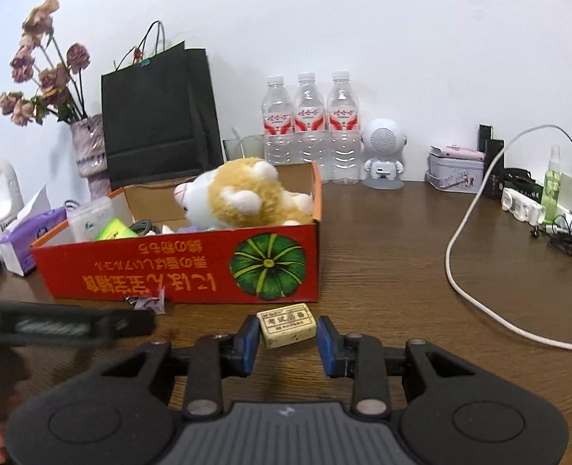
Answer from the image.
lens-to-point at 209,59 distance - 54.6 centimeters.
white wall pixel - 403,33
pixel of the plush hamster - 240,200
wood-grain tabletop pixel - 383,269
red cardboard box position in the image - 178,273
